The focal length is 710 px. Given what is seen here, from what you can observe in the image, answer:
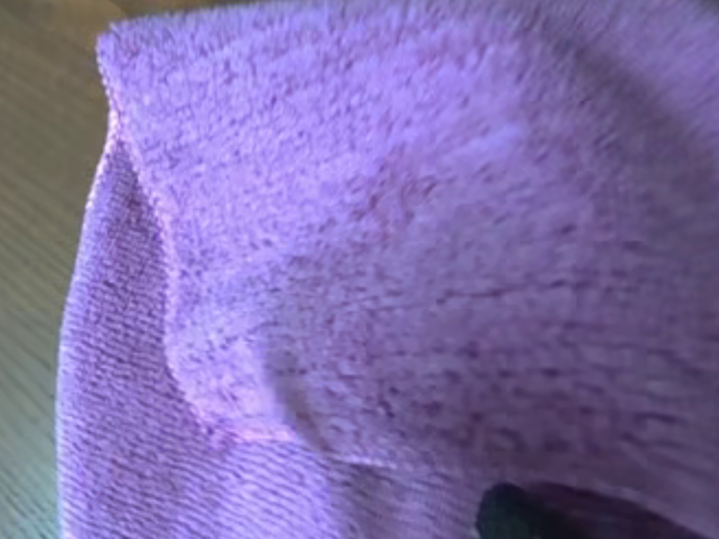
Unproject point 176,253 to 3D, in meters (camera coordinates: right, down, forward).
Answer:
(-0.042, -0.004, 0.159)

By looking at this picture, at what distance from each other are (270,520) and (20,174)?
115 mm

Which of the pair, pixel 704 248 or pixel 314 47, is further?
pixel 314 47

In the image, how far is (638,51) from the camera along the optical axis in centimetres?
14.1

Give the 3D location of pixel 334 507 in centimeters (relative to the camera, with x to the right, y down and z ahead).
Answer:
(-0.5, 4.8, 14.4)

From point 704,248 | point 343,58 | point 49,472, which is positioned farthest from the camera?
point 49,472

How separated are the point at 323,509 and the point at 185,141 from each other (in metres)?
0.085

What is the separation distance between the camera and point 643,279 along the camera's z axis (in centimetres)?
12.8

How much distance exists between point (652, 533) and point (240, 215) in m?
0.097

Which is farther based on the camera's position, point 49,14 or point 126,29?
point 49,14

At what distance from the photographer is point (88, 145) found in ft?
0.588

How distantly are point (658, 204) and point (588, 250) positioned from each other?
0.54 inches

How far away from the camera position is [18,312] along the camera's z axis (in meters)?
0.180

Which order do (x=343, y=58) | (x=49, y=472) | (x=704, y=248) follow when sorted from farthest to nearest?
(x=49, y=472) > (x=343, y=58) > (x=704, y=248)

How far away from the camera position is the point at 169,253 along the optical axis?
16.0 cm

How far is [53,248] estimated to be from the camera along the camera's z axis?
179 mm

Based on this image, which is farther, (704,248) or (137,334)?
(137,334)

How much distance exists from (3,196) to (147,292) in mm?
62

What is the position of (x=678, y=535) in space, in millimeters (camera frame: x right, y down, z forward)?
(53, 45, 131)

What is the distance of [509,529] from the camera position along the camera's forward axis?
0.290ft

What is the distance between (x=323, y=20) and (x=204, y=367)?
0.079 meters

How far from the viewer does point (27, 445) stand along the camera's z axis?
175 millimetres

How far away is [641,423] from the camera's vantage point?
12.6 centimetres
